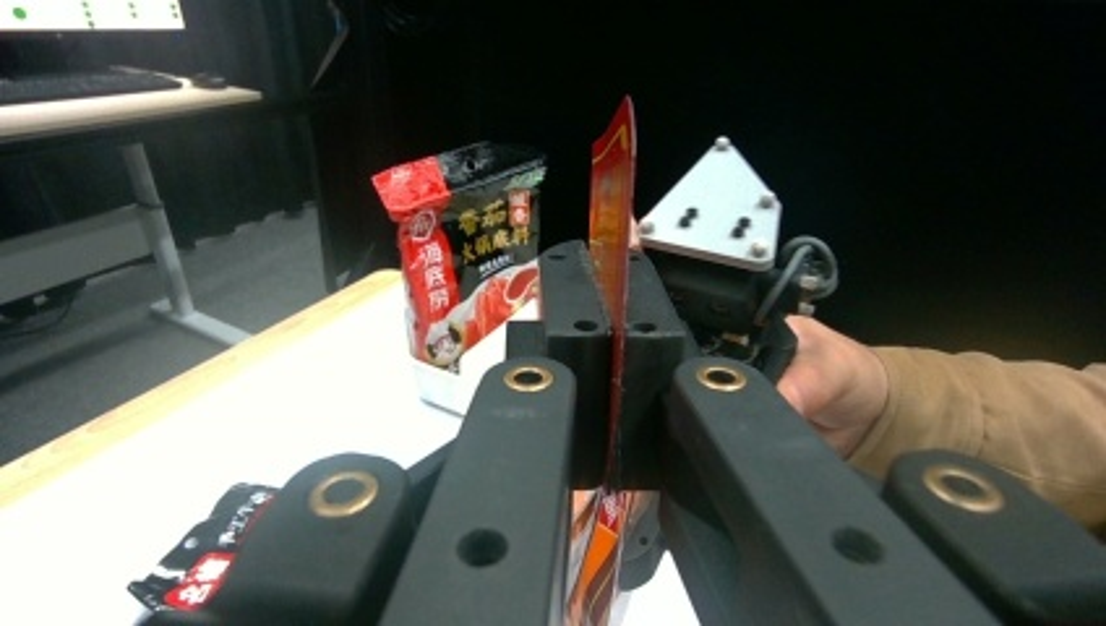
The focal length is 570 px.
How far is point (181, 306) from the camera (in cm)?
172.4
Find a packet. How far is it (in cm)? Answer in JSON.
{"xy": [457, 196], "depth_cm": 43.8}
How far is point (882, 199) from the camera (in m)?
0.750
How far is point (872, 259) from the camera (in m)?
0.779
